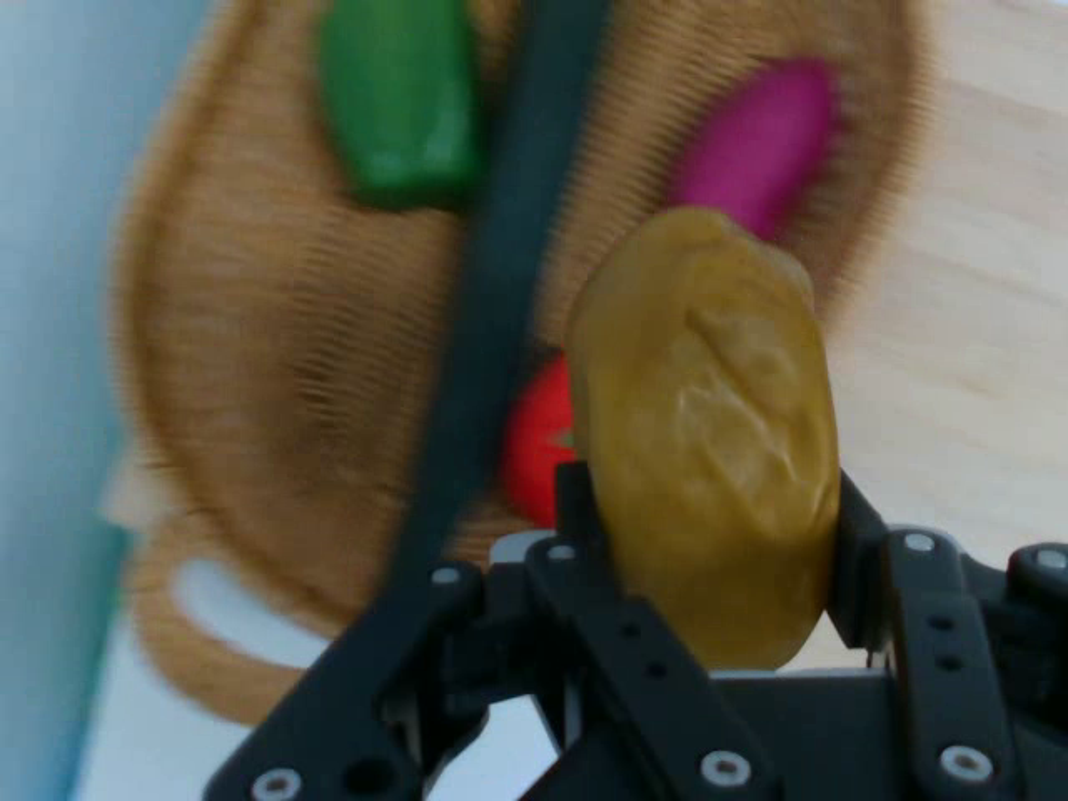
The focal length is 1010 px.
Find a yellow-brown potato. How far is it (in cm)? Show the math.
Pixel: (711, 434)
Opposite edges: (586, 459), (835, 421)
Size in the image = √((835 − 586)² + (459 − 421)²) = 252 px
Real size ≈ 4.1 cm
Distance from the camera = focal length × real size ÷ size in the image = 1010 × 4.1 ÷ 252 = 16.4 cm
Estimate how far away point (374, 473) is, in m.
0.434
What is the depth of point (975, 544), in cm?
40.4
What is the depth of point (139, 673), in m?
0.444
